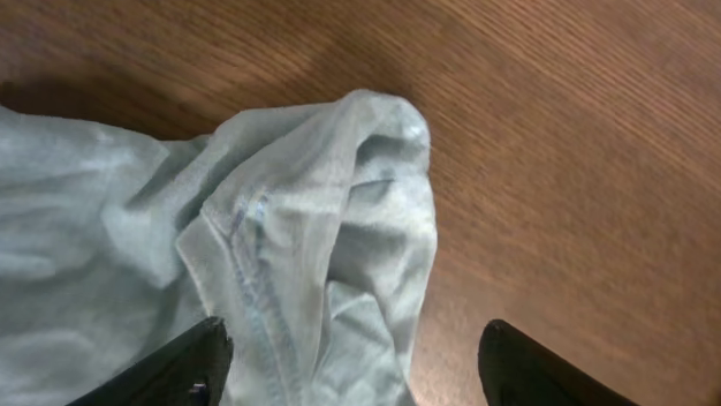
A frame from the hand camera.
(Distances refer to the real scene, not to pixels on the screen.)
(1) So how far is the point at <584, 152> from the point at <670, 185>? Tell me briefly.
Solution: It's about 5.1 cm.
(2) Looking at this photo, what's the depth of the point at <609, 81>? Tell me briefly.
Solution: Maybe 17.5 cm.
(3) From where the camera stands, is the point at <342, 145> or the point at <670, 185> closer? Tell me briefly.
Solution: The point at <342, 145> sits closer.
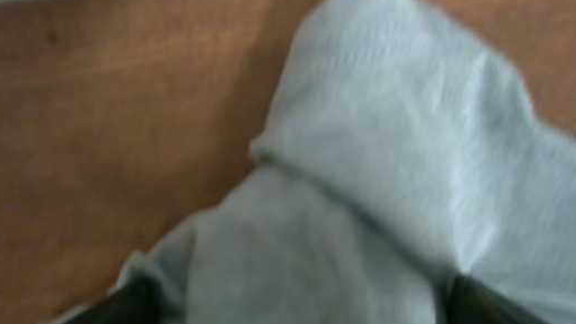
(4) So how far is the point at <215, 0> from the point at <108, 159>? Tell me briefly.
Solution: It's about 6.2 cm.
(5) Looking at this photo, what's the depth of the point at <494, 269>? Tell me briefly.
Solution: Maybe 9.6 cm.
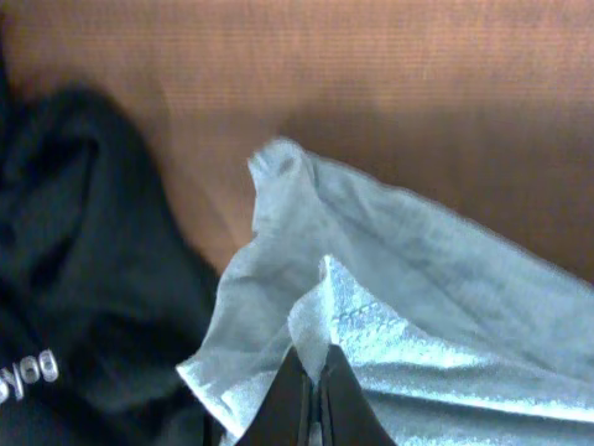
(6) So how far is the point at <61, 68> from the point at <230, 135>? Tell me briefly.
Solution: It's about 10.0 cm.
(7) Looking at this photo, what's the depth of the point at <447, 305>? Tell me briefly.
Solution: Maybe 19.4 cm.
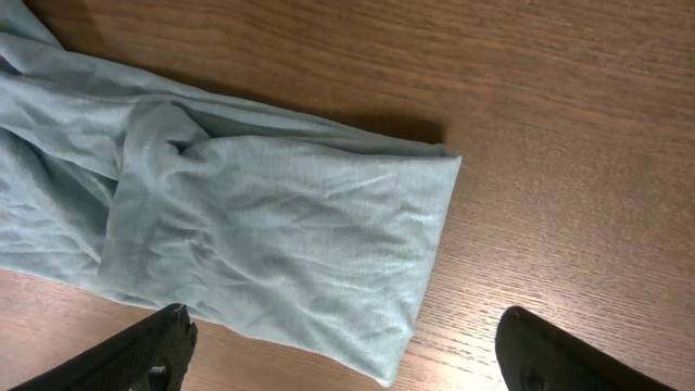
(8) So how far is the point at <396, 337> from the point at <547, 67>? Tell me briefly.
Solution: It's about 17.1 cm.
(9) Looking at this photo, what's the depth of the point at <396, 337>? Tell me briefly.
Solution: Maybe 21.3 cm.
